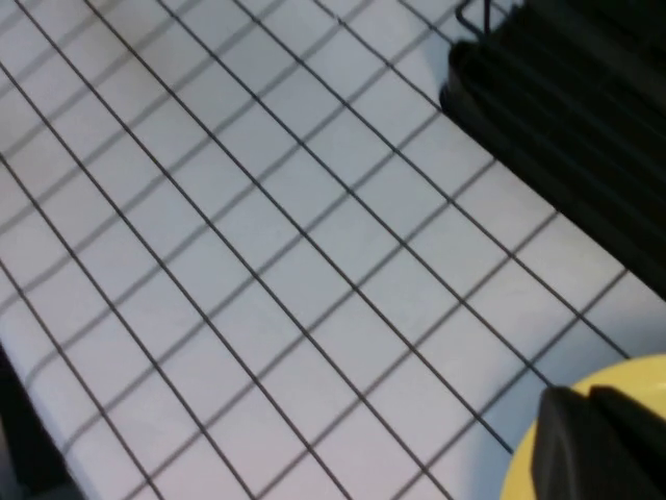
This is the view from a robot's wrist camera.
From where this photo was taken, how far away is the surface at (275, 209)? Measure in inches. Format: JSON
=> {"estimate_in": 16.3}
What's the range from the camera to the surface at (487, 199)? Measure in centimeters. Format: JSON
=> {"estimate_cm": 39.1}
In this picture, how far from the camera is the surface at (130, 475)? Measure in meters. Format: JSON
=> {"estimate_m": 0.371}
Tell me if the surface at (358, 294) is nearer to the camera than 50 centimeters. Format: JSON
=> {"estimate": true}
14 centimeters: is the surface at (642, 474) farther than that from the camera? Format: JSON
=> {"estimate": false}
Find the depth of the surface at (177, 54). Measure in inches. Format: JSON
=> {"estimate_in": 18.6}
